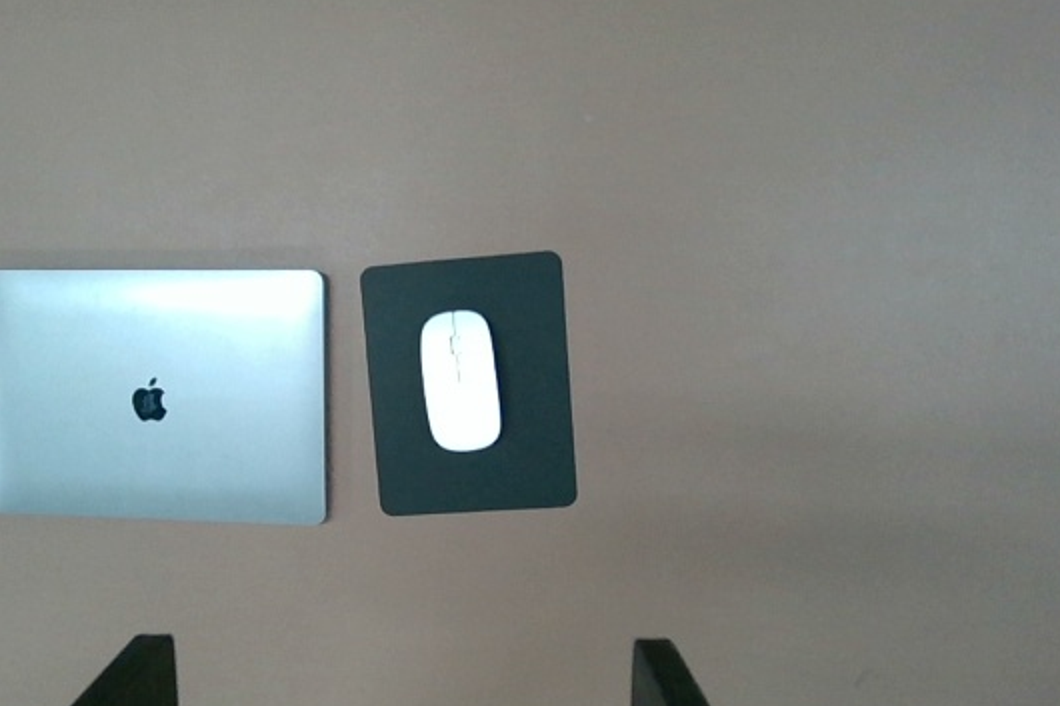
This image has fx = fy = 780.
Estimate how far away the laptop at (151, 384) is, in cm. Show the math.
Physical size ≈ 20.9 cm
Opposite edges: (151, 271), (151, 517)
Size in pixels = 517 - 271 = 246 px
Distance from the camera = focal length · physical size / size in pixels = 780 · 20.9 / 246 = 66.3 cm
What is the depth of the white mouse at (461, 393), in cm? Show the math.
Physical size ≈ 11.4 cm
Opposite edges: (453, 310), (467, 451)
Size in pixels = √((467 - 453)² + (451 - 310)²) = 142 px
Distance from the camera = focal length · physical size / size in pixels = 780 · 11.4 / 142 = 62.6 cm
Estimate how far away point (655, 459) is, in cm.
63.0
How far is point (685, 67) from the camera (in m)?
0.60
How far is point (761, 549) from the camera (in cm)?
63.0
